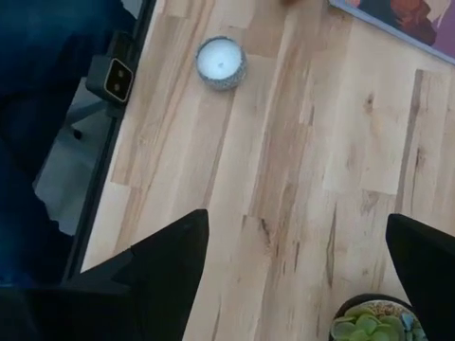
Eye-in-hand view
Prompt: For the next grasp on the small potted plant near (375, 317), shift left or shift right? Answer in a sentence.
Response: To reach the small potted plant near (375, 317), the hand has to go right.

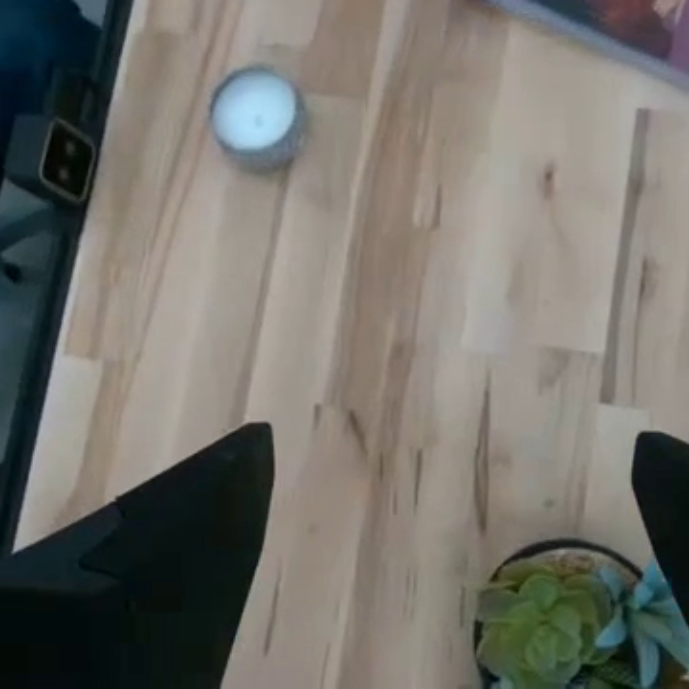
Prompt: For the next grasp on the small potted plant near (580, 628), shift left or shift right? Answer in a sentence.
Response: To reach the small potted plant near (580, 628), the hand has to go right.

